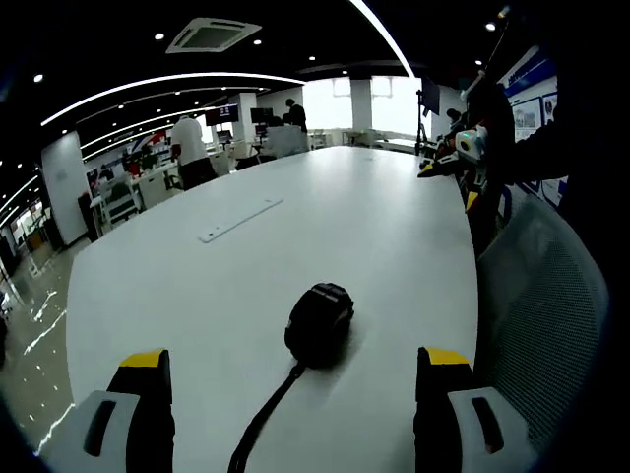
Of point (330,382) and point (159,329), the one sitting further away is point (159,329).
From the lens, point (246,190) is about 31.5 inches away.
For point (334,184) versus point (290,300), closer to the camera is point (290,300).
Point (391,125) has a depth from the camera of 172.9 inches.
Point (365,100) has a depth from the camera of 171.2 inches.
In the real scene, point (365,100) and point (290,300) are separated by 235.0 inches, point to point.
